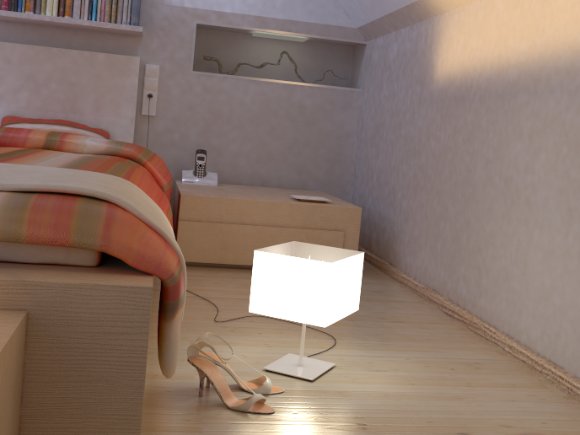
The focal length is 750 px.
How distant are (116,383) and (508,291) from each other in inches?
61.5

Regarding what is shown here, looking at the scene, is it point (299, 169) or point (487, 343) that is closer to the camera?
point (487, 343)

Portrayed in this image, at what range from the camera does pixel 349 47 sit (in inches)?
185

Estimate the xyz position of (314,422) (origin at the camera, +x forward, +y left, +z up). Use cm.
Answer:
(173, -6, -47)

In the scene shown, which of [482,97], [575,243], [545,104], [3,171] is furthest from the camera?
[482,97]

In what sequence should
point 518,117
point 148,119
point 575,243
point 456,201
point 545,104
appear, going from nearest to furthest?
point 575,243 < point 545,104 < point 518,117 < point 456,201 < point 148,119

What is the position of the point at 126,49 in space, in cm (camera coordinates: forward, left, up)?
(418, 92, 95)

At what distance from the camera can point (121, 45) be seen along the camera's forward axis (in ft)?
13.7

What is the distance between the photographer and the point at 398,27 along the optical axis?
12.5 feet

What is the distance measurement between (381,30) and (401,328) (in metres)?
2.00

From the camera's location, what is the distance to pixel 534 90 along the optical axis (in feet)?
7.93

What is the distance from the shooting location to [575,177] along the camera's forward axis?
215 centimetres

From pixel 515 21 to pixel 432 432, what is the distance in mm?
1515

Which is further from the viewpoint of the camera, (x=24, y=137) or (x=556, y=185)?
(x=24, y=137)

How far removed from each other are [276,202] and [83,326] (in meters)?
2.20

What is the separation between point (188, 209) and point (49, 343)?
2.12m

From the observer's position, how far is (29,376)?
4.33ft

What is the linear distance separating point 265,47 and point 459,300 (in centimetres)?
234

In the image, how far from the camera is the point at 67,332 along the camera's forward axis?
132 cm

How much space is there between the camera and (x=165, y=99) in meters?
4.25

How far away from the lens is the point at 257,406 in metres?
1.79

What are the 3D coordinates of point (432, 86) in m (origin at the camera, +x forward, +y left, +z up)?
(3.32, -0.64, 0.59)

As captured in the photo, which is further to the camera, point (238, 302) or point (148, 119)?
point (148, 119)
